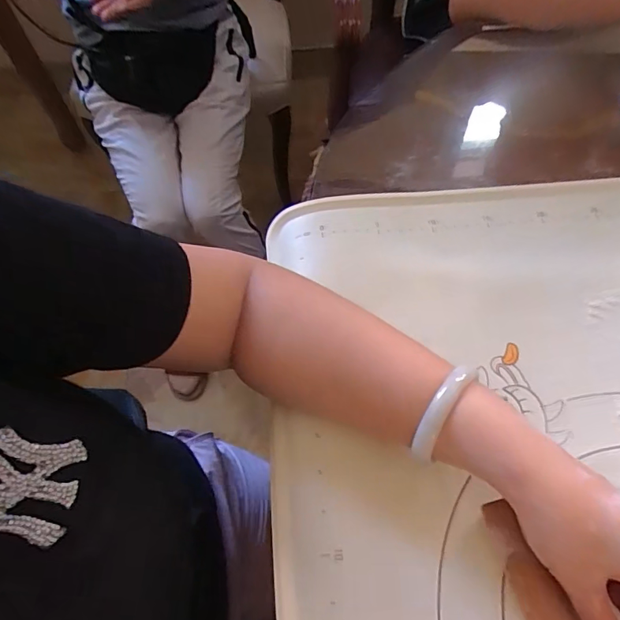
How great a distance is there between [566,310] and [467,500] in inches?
6.90

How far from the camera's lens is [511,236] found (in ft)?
1.328

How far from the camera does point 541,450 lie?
0.246 meters

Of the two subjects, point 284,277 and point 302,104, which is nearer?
point 284,277

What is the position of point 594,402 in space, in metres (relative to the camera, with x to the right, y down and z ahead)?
(0.208, 0.068, 0.340)

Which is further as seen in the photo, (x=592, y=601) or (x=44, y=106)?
(x=44, y=106)

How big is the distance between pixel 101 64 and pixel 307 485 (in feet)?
2.851

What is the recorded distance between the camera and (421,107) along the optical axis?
1.583 ft

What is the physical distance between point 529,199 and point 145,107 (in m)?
0.785

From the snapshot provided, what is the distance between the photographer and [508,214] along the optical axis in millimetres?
419

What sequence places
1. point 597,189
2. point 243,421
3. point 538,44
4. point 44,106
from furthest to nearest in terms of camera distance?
point 44,106 > point 243,421 > point 538,44 > point 597,189

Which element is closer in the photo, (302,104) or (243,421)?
(243,421)

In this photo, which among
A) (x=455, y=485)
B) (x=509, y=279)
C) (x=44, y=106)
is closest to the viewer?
(x=455, y=485)

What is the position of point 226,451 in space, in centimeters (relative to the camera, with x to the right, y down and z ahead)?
(-10.0, 16.9, 55.4)

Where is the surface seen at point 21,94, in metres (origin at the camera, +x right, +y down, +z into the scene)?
(-0.839, -0.626, 1.350)

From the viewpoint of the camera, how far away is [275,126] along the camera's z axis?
1.255 metres

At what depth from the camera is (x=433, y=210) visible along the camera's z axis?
425 millimetres

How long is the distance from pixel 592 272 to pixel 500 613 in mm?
269

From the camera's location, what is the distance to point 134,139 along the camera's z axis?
87.0 cm

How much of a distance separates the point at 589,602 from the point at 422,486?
4.07 inches

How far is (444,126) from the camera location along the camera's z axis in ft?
1.537

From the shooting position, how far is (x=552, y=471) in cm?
23.9

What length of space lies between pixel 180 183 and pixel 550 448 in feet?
2.651
